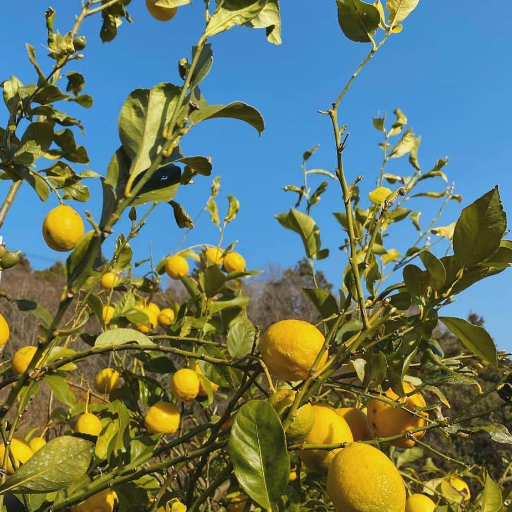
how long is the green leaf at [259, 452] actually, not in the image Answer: ~9.3 cm
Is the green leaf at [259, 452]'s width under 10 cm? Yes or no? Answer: Yes
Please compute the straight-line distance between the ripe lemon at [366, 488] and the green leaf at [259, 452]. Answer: ~12.1 cm
